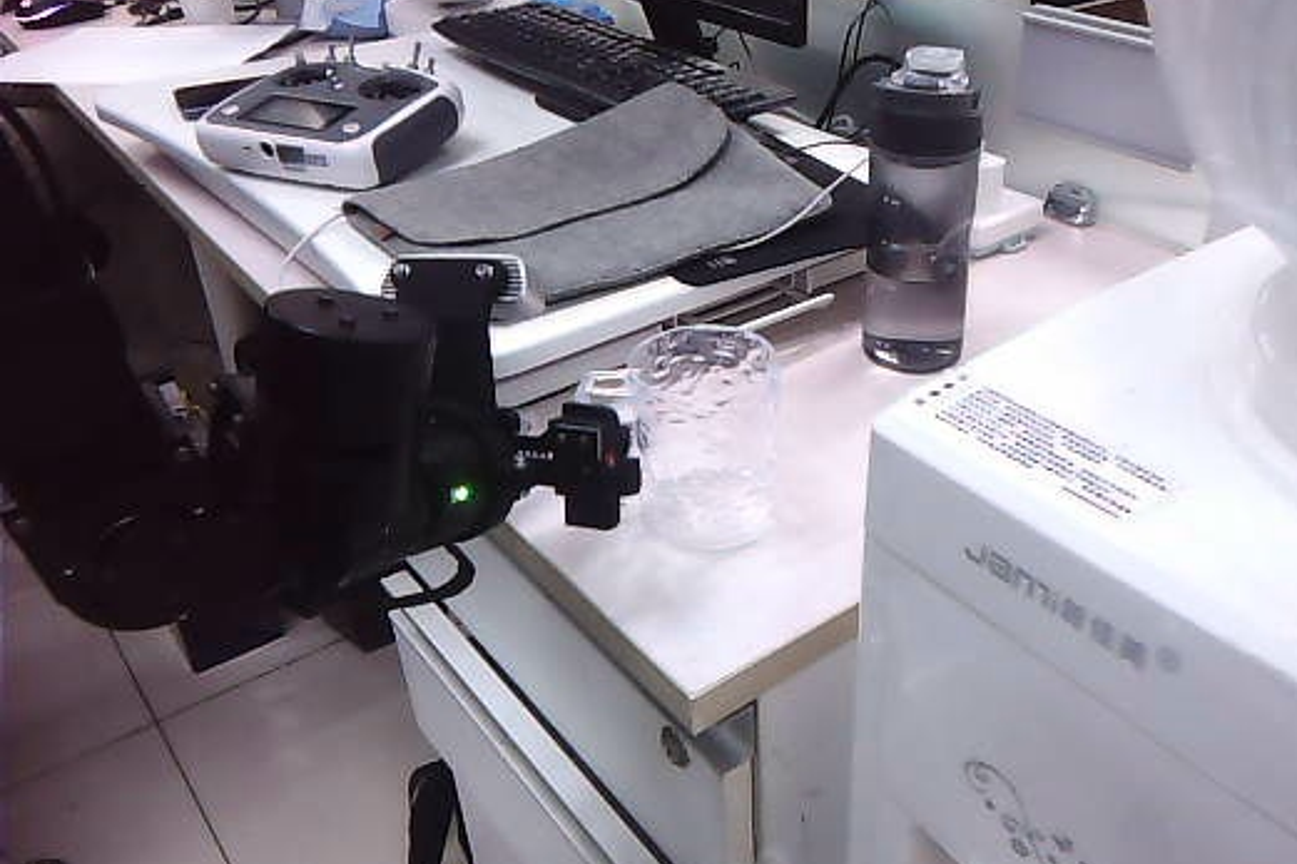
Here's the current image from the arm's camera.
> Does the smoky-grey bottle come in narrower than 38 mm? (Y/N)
N
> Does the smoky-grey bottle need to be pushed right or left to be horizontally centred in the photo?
left
